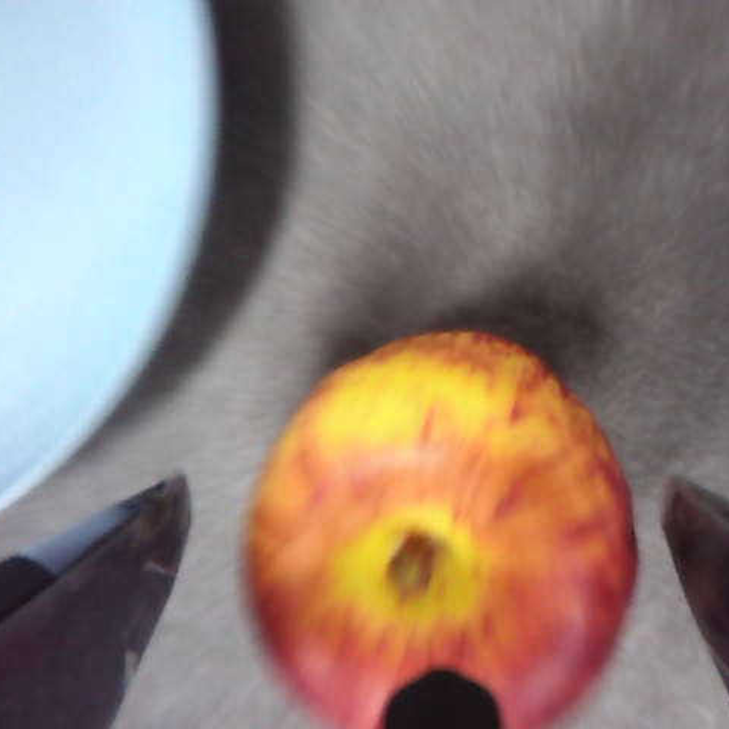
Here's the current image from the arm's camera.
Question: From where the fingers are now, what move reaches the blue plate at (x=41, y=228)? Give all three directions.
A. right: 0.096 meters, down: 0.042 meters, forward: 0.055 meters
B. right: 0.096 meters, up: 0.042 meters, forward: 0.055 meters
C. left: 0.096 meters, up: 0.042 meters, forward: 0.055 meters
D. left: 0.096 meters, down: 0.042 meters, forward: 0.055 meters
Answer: C.

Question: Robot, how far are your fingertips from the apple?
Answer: 0.028 meters.

